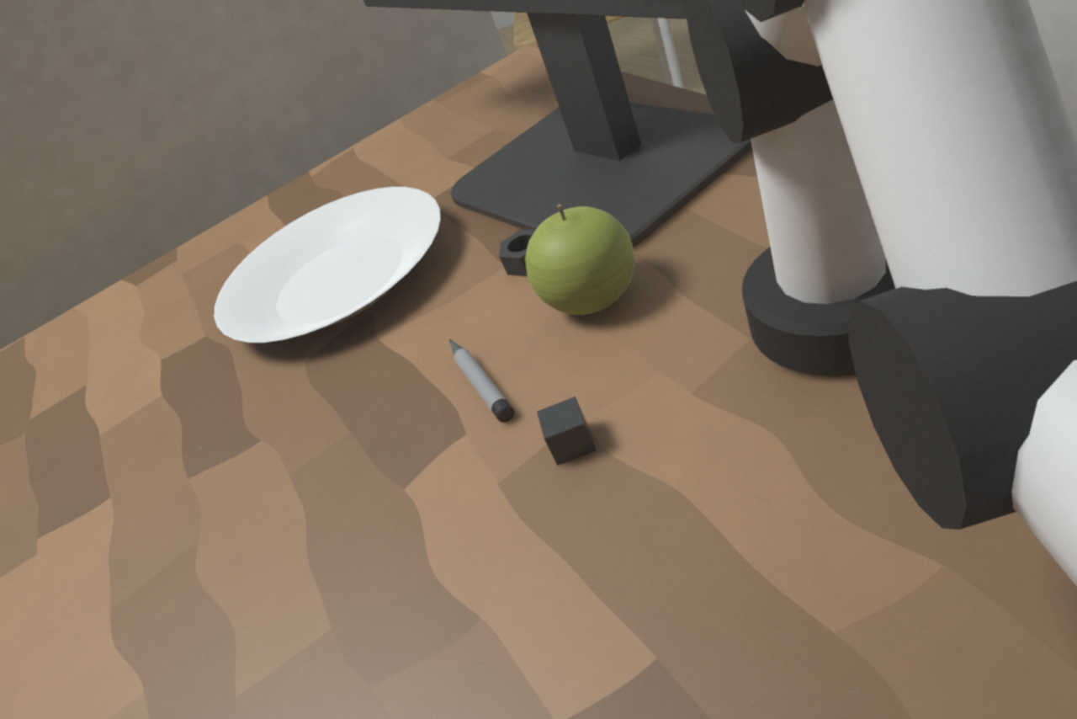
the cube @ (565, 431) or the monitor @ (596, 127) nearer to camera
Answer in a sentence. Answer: The cube is closer.
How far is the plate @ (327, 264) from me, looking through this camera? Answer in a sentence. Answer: It's 67.1 centimeters away.
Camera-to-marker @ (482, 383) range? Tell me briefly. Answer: Somewhere near 47.4 centimeters.
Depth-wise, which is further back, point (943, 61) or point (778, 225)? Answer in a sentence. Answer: It's point (778, 225).
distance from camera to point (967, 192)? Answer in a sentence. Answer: I'd estimate 20.4 centimeters.
